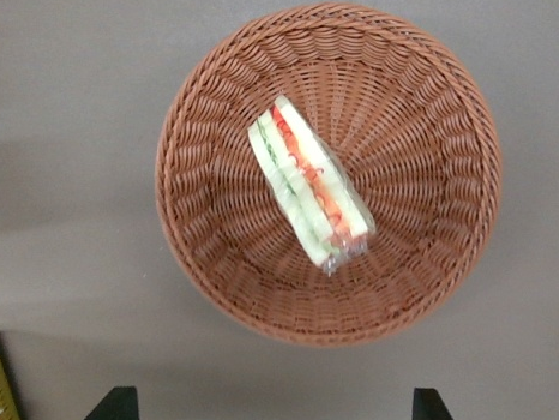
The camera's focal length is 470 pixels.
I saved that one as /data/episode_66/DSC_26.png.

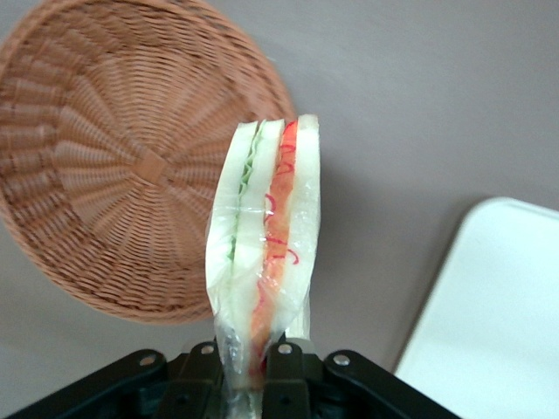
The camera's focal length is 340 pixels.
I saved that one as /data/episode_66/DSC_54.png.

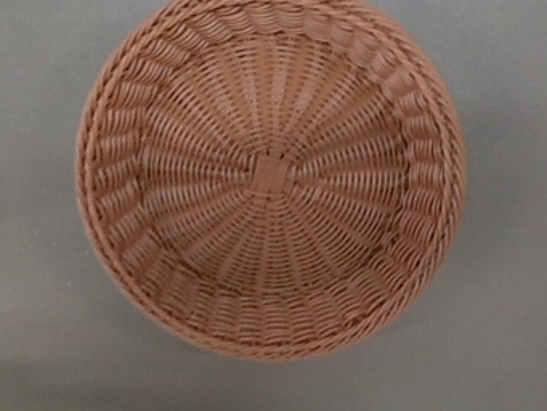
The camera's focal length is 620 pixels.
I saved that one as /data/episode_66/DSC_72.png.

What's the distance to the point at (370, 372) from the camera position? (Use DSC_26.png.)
approximately 49.6 centimetres

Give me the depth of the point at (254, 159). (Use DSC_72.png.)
approximately 50.7 centimetres

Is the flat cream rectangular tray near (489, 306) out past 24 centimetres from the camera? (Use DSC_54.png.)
yes

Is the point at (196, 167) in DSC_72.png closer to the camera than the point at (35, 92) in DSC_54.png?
no

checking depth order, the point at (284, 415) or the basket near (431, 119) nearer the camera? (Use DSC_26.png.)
the basket near (431, 119)

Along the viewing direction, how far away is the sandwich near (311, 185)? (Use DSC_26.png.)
approximately 34.9 centimetres

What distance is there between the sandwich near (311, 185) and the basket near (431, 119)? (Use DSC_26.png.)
approximately 14.3 centimetres

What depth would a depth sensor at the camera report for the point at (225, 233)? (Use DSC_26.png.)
approximately 45.7 centimetres

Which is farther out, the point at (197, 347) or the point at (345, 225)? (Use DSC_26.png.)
the point at (197, 347)

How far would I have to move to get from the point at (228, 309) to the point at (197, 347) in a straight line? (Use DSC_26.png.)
approximately 10.3 centimetres

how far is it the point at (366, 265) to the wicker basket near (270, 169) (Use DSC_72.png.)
approximately 11.4 centimetres

